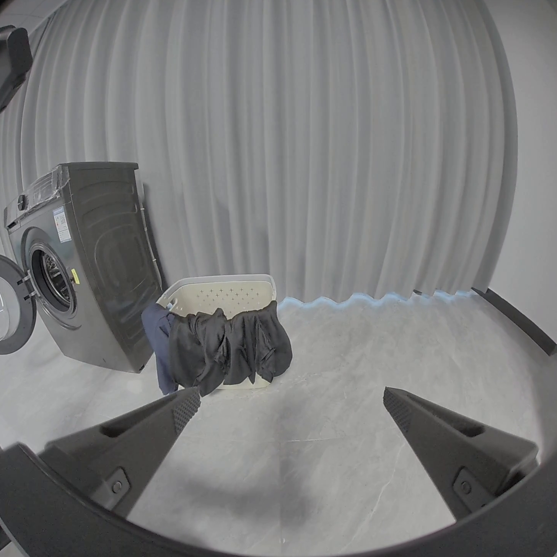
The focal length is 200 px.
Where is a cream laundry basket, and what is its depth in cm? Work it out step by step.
Position in the image: (244, 293)
Edges: (158, 300), (276, 294)
Size in the image = √((276 − 158)² + (300 − 294)²) = 118 px
Real size ≈ 42.4 cm
Depth = focal length × real size ÷ size in the image = 200 × 42.4 ÷ 118 = 71.9 cm
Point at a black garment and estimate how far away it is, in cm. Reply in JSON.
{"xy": [213, 350], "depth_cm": 50.6}
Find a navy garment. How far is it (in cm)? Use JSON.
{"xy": [157, 319], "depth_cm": 48.7}
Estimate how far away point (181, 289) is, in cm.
71.1
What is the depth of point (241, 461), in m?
0.462
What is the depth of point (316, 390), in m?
0.685
